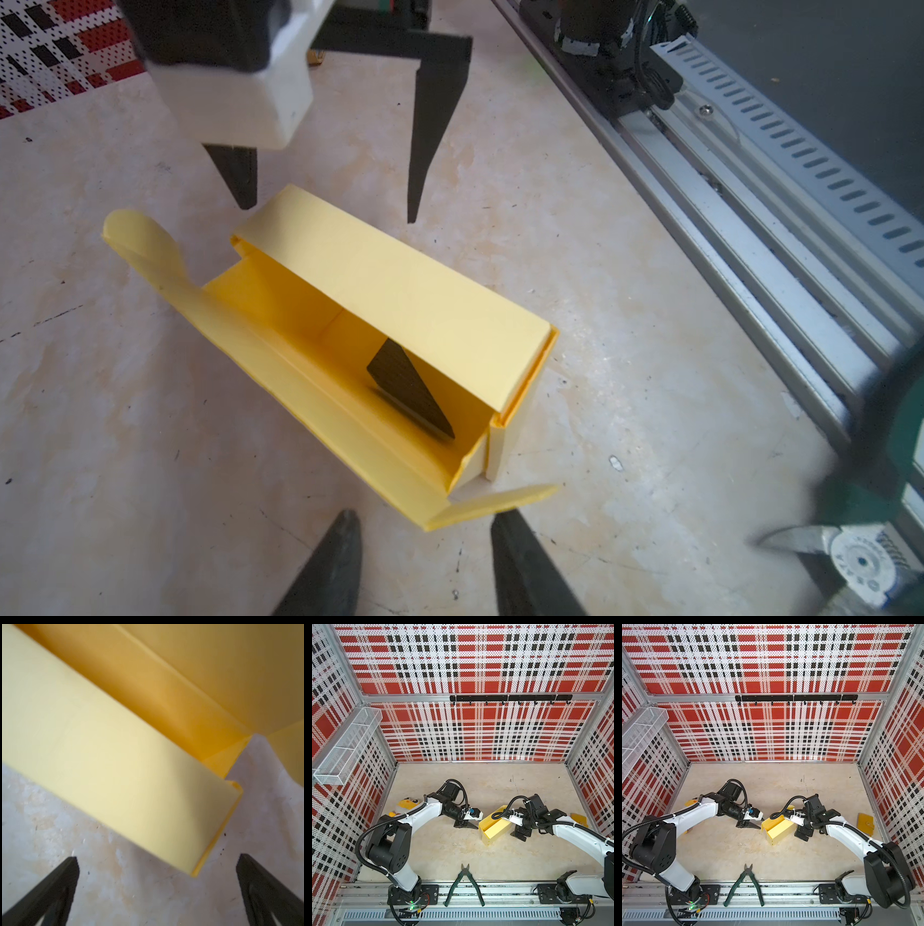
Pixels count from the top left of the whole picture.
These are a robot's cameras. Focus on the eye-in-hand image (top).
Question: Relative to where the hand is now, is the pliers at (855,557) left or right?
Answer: right

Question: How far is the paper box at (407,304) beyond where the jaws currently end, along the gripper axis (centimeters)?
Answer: 6.9

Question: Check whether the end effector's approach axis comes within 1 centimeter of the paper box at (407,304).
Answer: no

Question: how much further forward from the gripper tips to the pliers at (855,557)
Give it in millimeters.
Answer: 37

